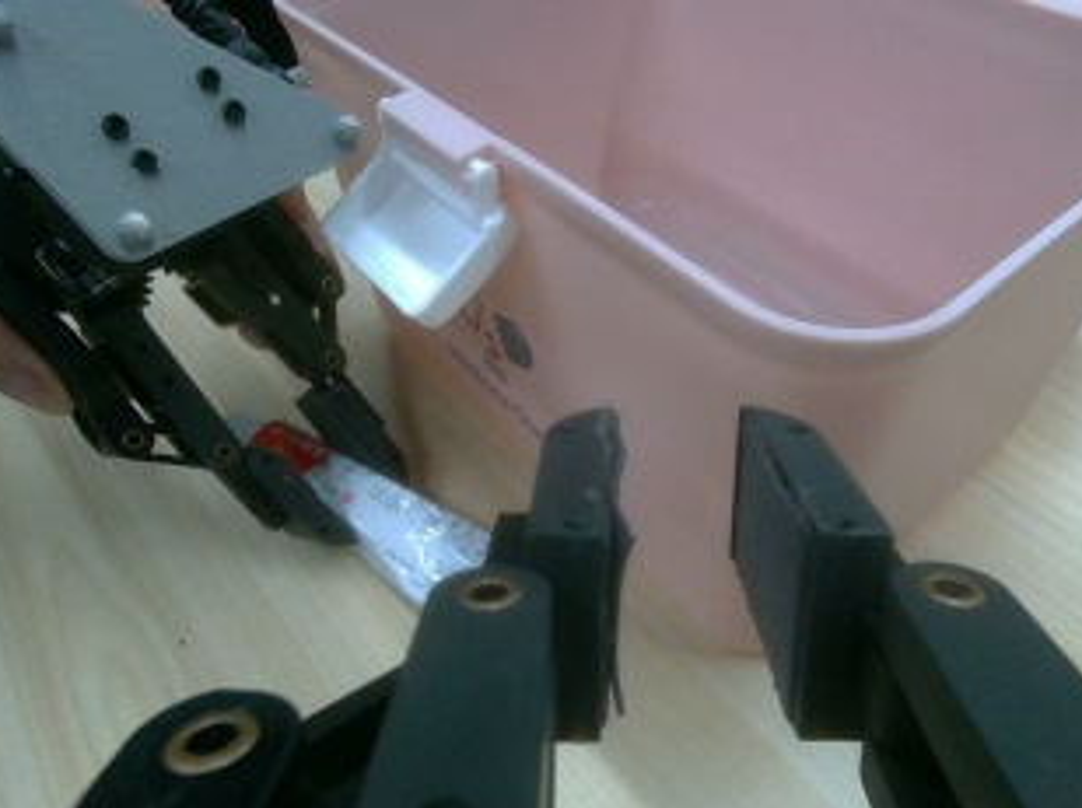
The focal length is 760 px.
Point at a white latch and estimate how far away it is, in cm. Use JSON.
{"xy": [428, 218], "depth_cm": 17.1}
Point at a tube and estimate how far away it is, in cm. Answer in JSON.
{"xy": [407, 522], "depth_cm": 23.0}
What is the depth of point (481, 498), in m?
0.253
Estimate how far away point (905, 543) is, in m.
0.240
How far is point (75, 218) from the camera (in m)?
0.139
